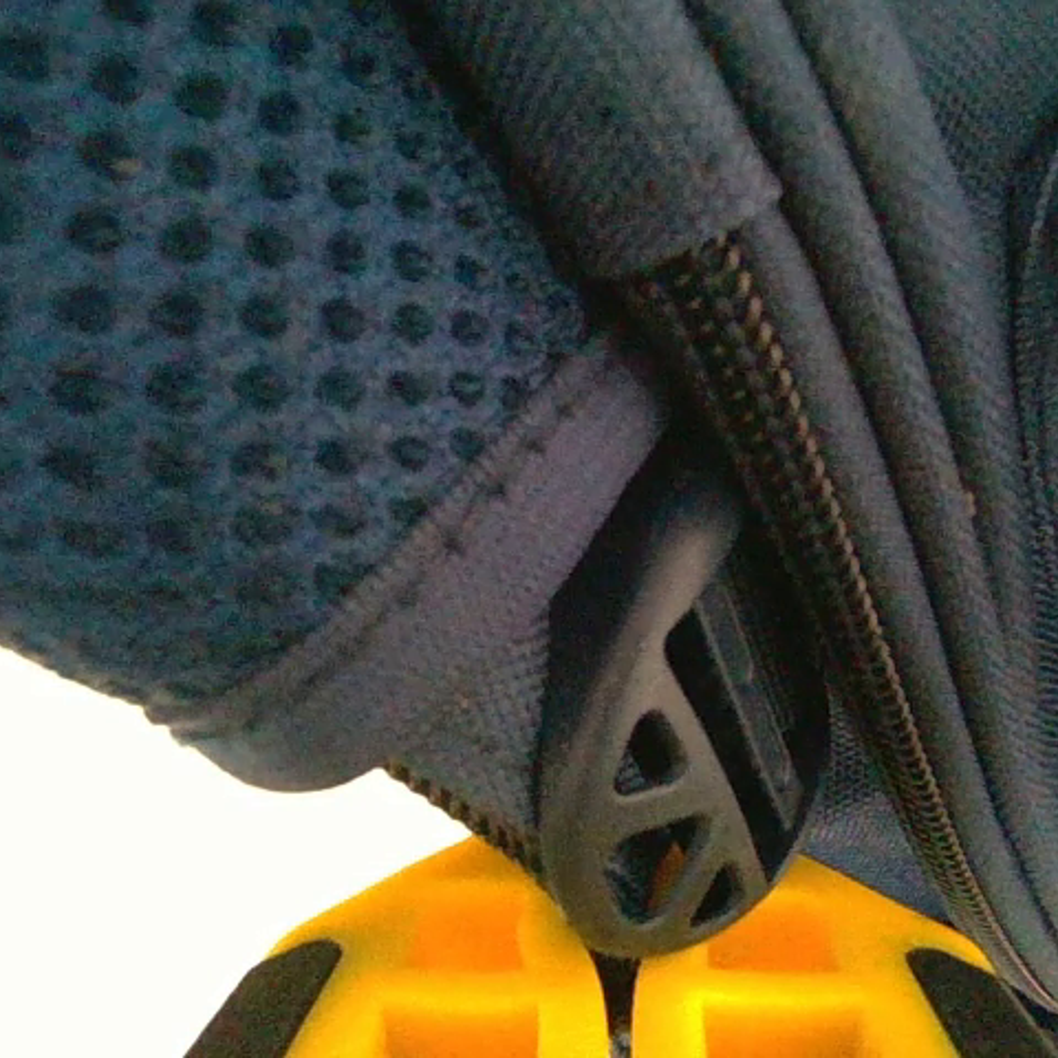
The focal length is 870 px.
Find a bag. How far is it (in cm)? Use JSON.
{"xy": [598, 417], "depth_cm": 6.2}
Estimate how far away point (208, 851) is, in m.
0.14
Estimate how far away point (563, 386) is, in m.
0.06
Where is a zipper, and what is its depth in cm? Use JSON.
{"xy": [702, 296], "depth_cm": 5.8}
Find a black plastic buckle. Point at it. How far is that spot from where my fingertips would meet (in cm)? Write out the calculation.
Where the fingertips would meet: pixel (623, 852), depth: about 9.4 cm
Black plastic buckle: pixel (686, 728), depth: about 6.7 cm
Ahead = object depth - fingertip depth = 6.7 - 9.4 = -2.7 cm
Right of the fingertips: about 0.5 cm
Down from the fingertips: about -1.9 cm
Distance = sqrt(ahead^2 + right^2 + down^2) = sqrt((-2.7)^2 + 0.5^2 + (-1.9)^2) = 3.3 cm
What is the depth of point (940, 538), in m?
0.07
